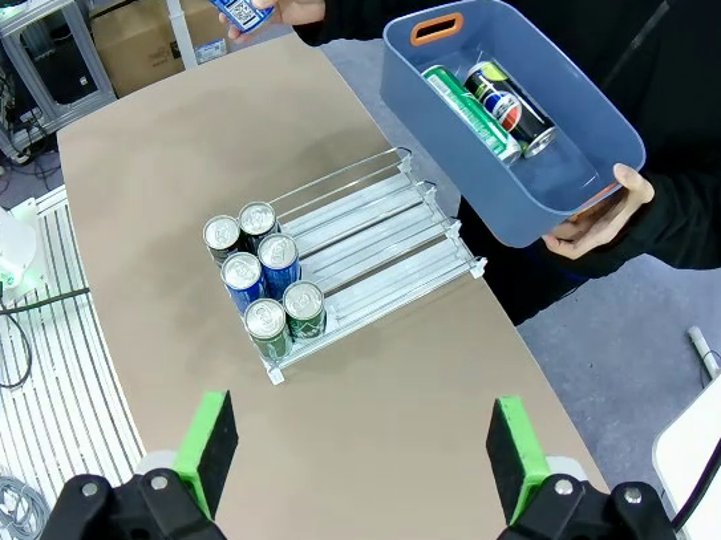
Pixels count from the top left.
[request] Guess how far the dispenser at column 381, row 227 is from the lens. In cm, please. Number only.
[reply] 78.9
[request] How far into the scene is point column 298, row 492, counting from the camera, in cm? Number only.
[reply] 62.1
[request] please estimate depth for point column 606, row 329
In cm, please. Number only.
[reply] 173.1
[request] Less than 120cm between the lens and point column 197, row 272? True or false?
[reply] True.
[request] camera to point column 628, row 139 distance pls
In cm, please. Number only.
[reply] 45.6
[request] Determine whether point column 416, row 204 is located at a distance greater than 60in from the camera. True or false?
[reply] False.
